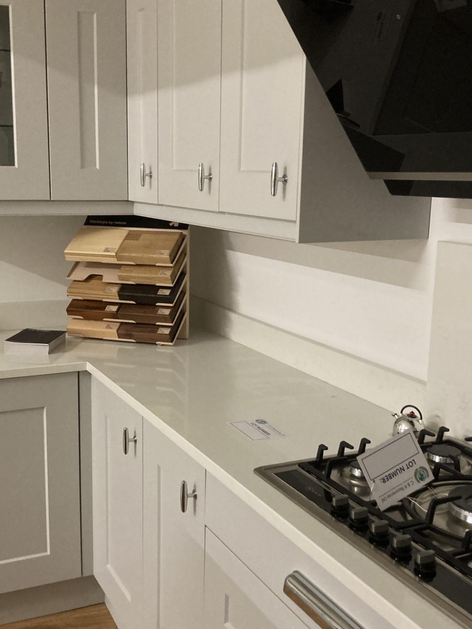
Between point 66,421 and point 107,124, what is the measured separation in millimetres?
975

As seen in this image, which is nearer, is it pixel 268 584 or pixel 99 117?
pixel 268 584

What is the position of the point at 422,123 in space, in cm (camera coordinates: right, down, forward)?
(33, -34, 136)

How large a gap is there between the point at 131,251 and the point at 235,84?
2.77 feet

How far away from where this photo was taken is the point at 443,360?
5.39ft

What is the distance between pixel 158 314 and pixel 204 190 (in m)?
0.62

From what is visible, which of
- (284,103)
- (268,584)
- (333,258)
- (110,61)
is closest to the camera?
(268,584)

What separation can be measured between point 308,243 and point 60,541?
129 cm

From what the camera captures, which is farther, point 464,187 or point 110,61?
point 110,61

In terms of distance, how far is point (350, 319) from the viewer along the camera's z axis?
2.00m

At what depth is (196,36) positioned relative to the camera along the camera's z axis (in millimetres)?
2004

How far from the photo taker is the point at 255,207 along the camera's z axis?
1769 millimetres

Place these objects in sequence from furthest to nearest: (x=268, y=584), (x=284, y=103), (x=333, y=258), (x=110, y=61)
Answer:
(x=110, y=61)
(x=333, y=258)
(x=284, y=103)
(x=268, y=584)

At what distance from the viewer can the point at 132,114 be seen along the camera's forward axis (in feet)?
8.14

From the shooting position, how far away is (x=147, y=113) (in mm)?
2366

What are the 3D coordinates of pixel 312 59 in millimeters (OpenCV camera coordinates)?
(149, -502, 1503)

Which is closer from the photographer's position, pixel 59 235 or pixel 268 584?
pixel 268 584

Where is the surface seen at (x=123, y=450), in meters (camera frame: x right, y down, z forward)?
(-0.31, 0.38, 2.08)

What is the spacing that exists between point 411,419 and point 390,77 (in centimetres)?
70

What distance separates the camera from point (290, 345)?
223 cm

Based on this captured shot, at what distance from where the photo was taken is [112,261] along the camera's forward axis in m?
2.54

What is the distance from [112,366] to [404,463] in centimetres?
124

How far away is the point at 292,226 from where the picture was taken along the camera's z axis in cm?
165
